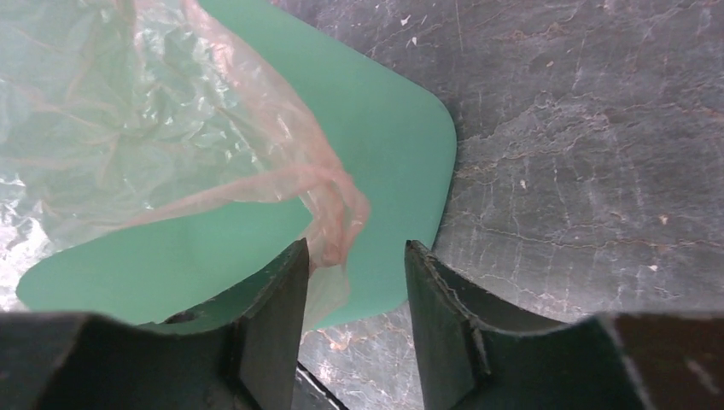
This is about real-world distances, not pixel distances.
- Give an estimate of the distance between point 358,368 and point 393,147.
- Roughly 0.213 meters
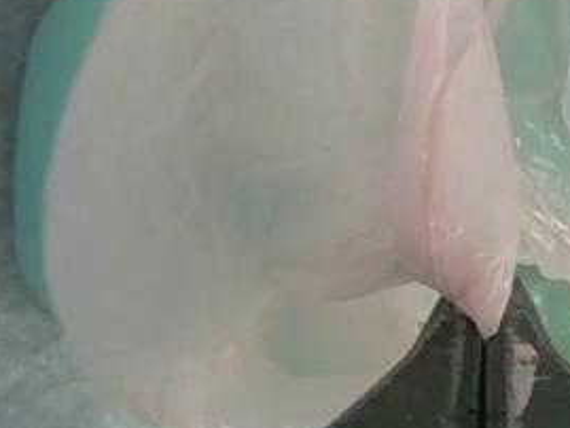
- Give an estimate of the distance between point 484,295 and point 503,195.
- Roughly 0.017 meters
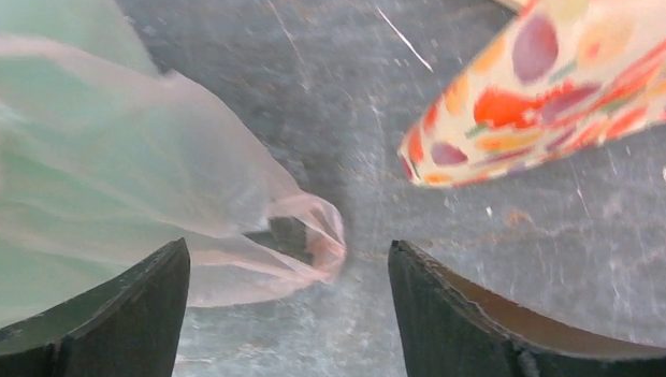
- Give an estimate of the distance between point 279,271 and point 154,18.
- Roughly 0.233 meters
